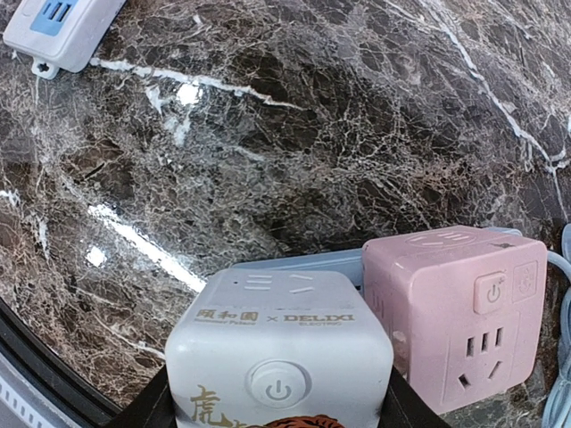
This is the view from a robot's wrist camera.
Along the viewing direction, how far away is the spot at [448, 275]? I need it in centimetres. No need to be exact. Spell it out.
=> eight centimetres
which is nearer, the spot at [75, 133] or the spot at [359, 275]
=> the spot at [359, 275]
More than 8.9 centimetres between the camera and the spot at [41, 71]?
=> yes
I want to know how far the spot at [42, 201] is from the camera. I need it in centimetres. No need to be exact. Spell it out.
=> seventeen centimetres
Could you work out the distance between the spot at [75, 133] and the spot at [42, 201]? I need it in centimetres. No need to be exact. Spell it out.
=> five centimetres
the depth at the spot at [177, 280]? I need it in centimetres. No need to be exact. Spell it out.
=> seventeen centimetres
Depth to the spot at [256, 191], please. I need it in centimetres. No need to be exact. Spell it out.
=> seventeen centimetres
